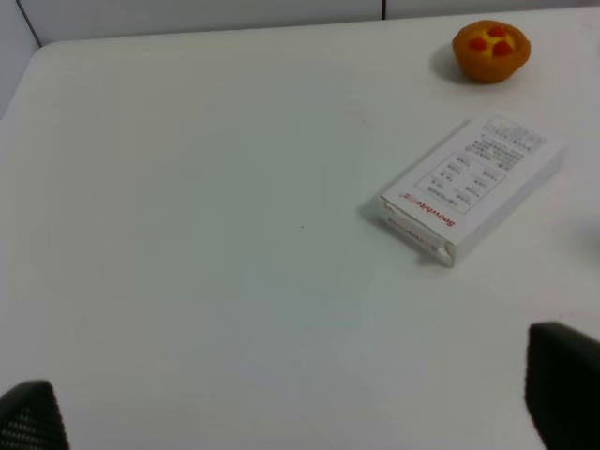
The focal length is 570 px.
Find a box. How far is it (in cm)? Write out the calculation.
Location: (473, 187)
Edge pixels: (439, 144), (504, 217)
Span in the image = sqrt((504 - 439)^2 + (217 - 144)^2) = 98 px
Physical span: about 8.2 cm
Distance from the camera = focal length * physical span / span in the image = 570 * 8.2 / 98 = 47.7 cm
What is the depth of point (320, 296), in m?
0.442
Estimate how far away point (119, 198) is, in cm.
52.3
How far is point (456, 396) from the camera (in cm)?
38.6
